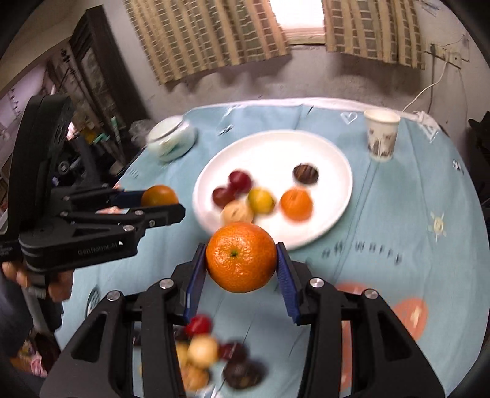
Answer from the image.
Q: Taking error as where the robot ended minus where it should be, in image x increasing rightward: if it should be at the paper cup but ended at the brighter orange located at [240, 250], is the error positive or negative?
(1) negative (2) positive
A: (1)
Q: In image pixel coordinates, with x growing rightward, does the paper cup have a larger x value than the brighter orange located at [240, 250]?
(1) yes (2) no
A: (1)
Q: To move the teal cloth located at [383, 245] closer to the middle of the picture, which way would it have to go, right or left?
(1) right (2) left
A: (2)
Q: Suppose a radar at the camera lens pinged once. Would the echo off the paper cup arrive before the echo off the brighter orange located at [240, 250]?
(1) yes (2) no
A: (2)
